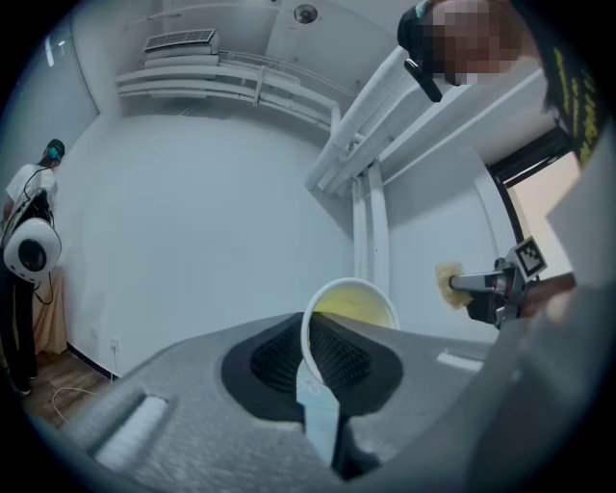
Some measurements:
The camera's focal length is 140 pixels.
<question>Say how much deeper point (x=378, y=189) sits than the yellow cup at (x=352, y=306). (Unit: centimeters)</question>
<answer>77 centimeters</answer>
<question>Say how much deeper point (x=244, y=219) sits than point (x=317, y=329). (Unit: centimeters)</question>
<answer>95 centimeters</answer>
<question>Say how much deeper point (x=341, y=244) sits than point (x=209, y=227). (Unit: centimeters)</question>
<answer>39 centimeters</answer>
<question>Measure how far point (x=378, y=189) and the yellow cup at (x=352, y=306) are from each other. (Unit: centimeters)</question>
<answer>98 centimeters</answer>
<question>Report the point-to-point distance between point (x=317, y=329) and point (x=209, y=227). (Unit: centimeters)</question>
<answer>111 centimeters</answer>
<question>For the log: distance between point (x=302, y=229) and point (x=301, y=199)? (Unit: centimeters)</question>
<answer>29 centimeters</answer>
